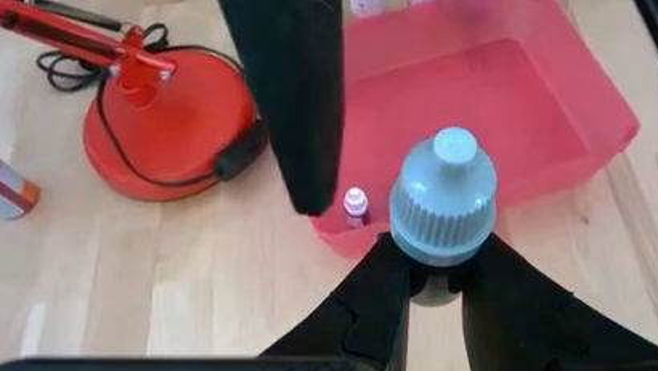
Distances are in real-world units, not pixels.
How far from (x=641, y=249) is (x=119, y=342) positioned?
40.4 centimetres

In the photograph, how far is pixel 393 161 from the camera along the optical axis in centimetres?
44.7

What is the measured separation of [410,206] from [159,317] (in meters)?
0.371

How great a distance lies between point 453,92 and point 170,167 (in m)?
0.255

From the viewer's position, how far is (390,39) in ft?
1.518

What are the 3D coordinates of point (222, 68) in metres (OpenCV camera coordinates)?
(-0.095, -0.106, 0.481)

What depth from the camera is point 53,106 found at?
1.711 feet

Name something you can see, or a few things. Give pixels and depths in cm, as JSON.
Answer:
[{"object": "tiny food coloring bottle", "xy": [437, 199], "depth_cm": 7.8}]

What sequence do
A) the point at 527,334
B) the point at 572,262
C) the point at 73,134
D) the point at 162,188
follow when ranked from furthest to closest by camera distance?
the point at 73,134 → the point at 162,188 → the point at 572,262 → the point at 527,334

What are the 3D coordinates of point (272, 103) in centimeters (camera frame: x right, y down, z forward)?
(-0.8, -1.2, 7.6)

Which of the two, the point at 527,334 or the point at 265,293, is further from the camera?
the point at 265,293

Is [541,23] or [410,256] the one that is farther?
[541,23]

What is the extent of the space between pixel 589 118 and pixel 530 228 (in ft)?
0.360

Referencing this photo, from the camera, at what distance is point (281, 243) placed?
42.7cm

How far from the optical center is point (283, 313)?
0.400 metres

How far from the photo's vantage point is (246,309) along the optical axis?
1.331ft

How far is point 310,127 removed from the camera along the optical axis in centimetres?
7.7

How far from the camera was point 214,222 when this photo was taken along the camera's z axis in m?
0.443
